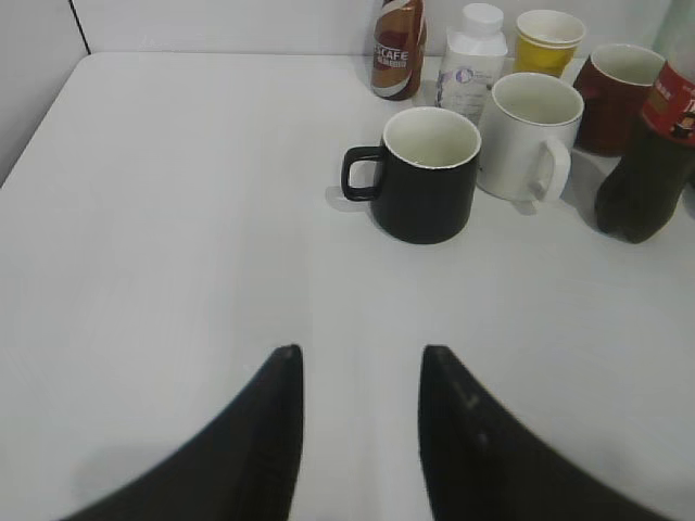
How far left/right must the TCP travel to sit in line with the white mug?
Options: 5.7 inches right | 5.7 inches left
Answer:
5.7 inches right
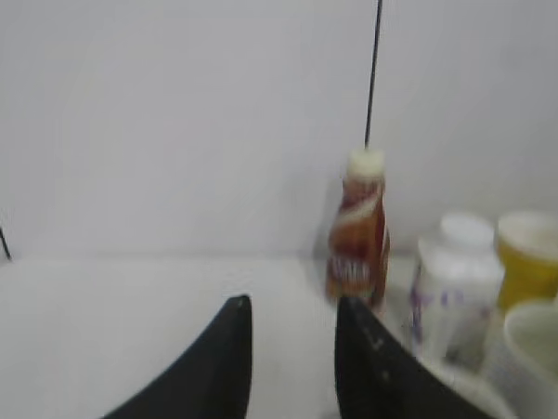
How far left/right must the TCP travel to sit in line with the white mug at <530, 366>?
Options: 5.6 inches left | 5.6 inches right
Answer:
5.6 inches right
